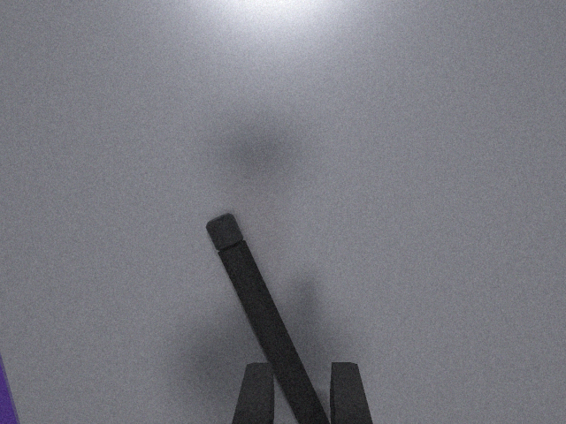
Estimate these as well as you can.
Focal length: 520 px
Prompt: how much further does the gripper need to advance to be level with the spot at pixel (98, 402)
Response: Around 14 millimeters to go.

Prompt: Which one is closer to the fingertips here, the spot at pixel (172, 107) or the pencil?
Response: I'd say the pencil.

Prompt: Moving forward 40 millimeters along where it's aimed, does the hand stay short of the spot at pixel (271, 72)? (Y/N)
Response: Y

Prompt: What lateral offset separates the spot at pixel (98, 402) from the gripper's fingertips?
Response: Around 59 millimeters to the left.

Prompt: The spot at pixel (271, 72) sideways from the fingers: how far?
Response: 8 millimeters to the left to line up with the spot at pixel (271, 72).

